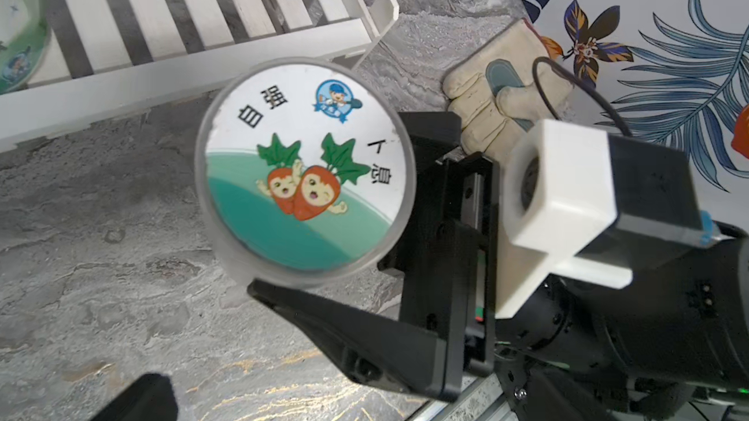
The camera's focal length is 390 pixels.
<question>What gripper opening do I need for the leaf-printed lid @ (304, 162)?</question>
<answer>It measures about 83 millimeters.</answer>
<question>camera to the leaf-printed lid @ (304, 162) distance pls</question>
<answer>Maybe 148 millimeters.</answer>
